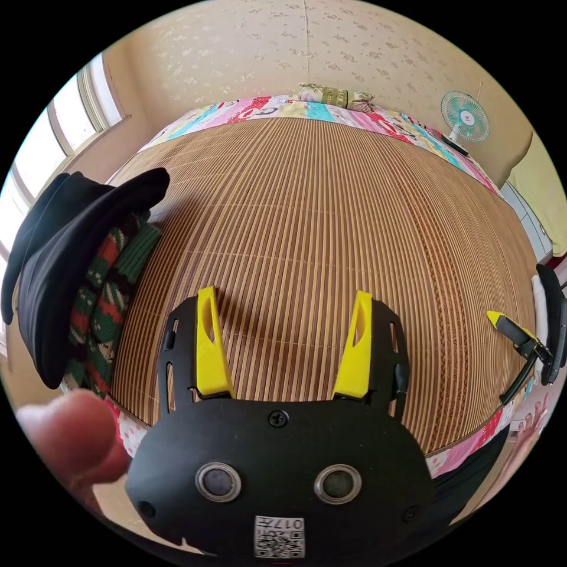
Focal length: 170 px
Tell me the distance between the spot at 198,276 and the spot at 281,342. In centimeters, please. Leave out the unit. 13.9
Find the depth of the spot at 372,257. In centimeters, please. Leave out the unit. 20.9
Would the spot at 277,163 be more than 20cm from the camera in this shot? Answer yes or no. yes
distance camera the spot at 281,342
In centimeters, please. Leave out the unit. 17.0
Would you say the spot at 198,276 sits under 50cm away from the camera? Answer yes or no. yes
